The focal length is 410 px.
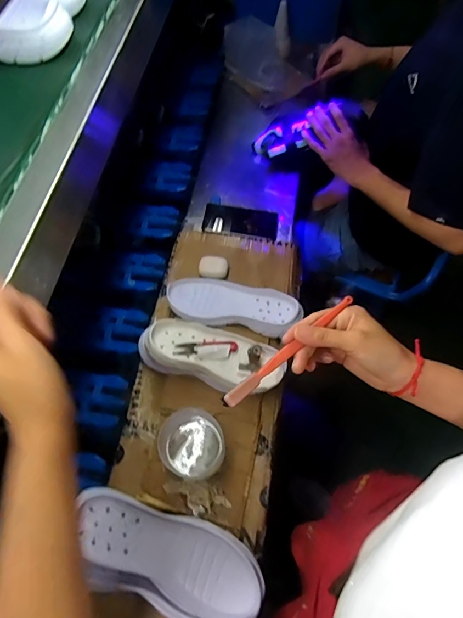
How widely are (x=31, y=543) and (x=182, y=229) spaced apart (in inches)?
28.04

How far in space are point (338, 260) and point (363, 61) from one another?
497 mm

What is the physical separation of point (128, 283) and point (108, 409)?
0.871 ft

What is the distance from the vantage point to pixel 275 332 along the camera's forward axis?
725 millimetres

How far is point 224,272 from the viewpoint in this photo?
801mm

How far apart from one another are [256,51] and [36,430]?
1.13m

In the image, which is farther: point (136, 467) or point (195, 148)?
point (195, 148)

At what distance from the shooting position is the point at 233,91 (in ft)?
3.67

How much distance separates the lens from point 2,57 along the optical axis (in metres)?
0.54

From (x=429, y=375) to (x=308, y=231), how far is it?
664 millimetres

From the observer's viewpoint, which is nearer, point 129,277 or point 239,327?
point 239,327

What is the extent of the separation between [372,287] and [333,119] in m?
0.42

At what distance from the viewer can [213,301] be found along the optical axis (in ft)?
2.48

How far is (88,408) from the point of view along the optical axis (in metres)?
0.73

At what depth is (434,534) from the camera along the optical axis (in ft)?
0.83

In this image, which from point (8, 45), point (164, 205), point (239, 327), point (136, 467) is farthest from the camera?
point (164, 205)

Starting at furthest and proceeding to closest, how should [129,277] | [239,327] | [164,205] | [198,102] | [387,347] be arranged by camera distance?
[198,102]
[164,205]
[129,277]
[239,327]
[387,347]

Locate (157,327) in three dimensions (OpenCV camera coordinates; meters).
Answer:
(-0.125, 0.032, 0.681)

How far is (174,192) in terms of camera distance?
0.98 m

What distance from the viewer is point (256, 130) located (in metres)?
1.05

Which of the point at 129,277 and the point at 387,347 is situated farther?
the point at 129,277

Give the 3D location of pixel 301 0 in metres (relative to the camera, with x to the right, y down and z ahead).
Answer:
(0.220, -0.964, 1.265)

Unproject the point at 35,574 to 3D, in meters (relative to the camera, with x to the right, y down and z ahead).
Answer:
(-0.122, 0.165, 0.252)
